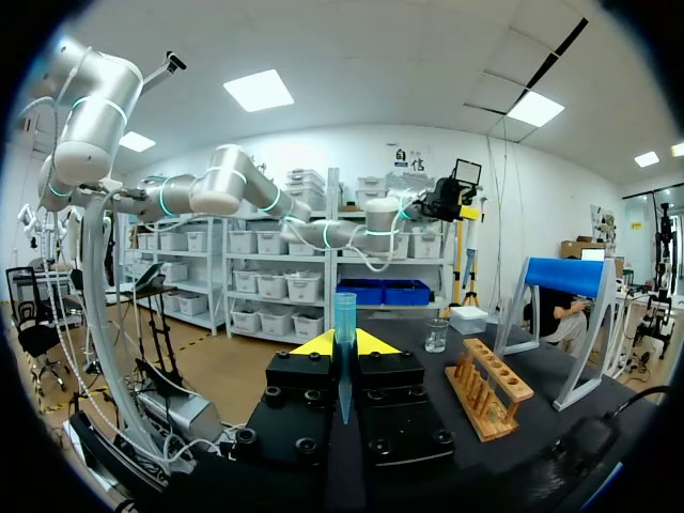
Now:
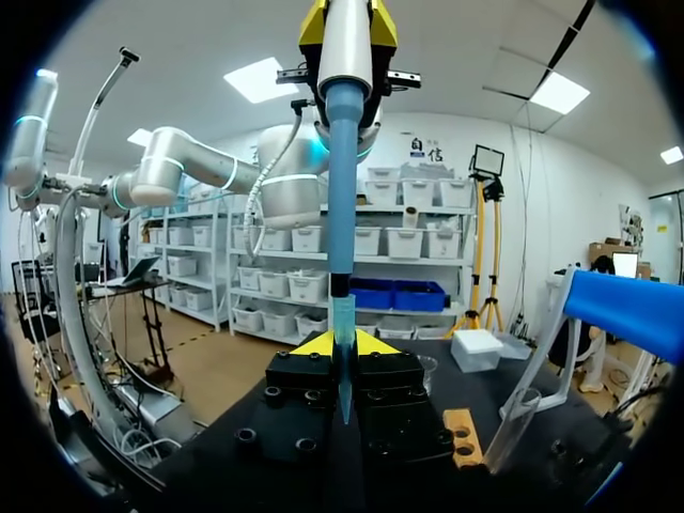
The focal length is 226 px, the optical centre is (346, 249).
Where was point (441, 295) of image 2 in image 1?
[427, 291]
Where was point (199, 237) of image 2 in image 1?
[193, 243]
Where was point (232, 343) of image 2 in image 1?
[231, 345]
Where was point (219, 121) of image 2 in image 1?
[211, 127]
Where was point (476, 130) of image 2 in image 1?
[455, 142]
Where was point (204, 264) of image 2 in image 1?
[196, 269]
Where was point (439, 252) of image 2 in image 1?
[423, 253]
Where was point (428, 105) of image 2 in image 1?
[411, 118]
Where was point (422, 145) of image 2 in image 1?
[406, 156]
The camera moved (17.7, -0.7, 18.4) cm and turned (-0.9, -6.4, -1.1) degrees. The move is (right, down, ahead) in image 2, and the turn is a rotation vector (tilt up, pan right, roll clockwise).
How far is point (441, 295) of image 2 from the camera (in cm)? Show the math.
Same point in image 1: (427, 291)
Lens distortion: too large to triangulate
Depth by eye ≈ 164.2 cm
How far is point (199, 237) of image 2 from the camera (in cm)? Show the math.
Same point in image 1: (193, 243)
Lens distortion: too large to triangulate
Depth by eye ≈ 222.3 cm
